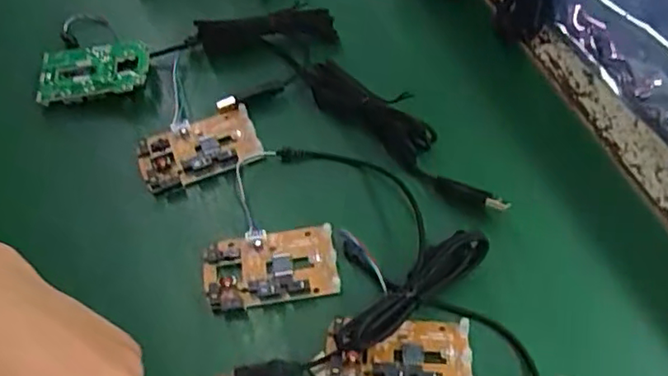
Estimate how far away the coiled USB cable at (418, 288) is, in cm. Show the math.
Edge pixels: (337, 348), (481, 233)
Physical size: about 10.3 cm
Apparent size = sqrt((481 - 337)^2 + (348 - 233)^2) = 184 px
Focal length: about 610 px
Depth = focal length * physical size / apparent size = 610 * 10.3 / 184 = 34.1 cm
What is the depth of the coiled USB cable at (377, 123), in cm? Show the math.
Edge pixels: (265, 40), (500, 210)
Physical size: about 19.6 cm
Apparent size = sqrt((500 - 265)^2 + (210 - 40)^2) = 290 px
Depth = focal length * physical size / apparent size = 610 * 19.6 / 290 = 41.2 cm
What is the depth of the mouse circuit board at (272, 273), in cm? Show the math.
Edge pixels: (202, 280), (337, 257)
Physical size: about 8.2 cm
Apparent size = sqrt((337 - 202)^2 + (280 - 257)^2) = 137 px
Depth = focal length * physical size / apparent size = 610 * 8.2 / 137 = 36.5 cm
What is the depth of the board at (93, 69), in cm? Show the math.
Edge pixels: (38, 80), (149, 64)
Physical size: about 8.0 cm
Apparent size = sqrt((149 - 38)^2 + (80 - 64)^2) = 112 px
Depth = focal length * physical size / apparent size = 610 * 8.0 / 112 = 43.6 cm
